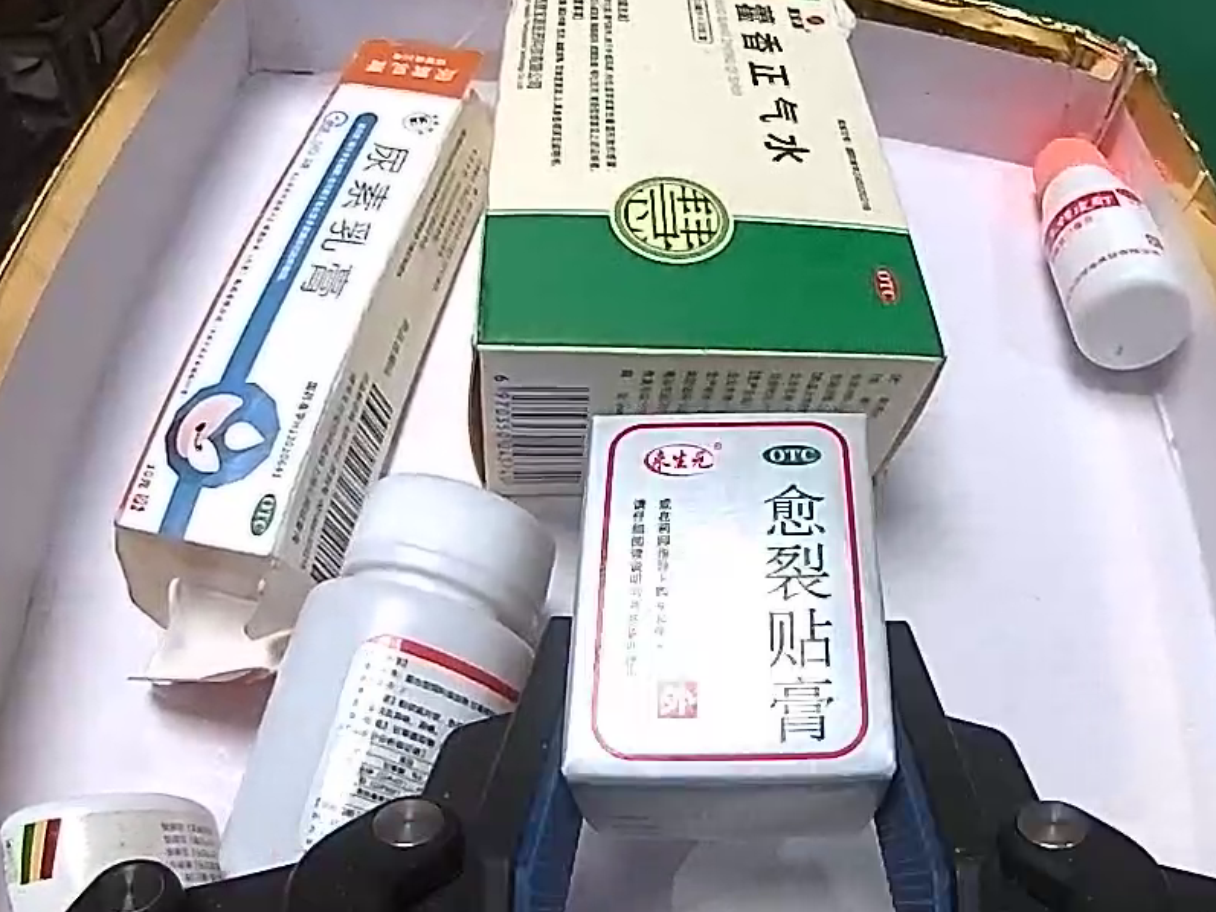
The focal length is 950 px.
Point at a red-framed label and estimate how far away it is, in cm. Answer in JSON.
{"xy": [728, 615], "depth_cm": 9.9}
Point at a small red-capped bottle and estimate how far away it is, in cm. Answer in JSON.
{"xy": [1109, 249], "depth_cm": 18.6}
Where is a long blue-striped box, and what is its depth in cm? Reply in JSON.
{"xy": [324, 302], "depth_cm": 15.2}
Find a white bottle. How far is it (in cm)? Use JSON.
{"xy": [400, 668], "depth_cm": 10.5}
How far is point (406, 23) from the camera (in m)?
0.204
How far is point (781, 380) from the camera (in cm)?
13.8
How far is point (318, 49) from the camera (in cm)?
20.6
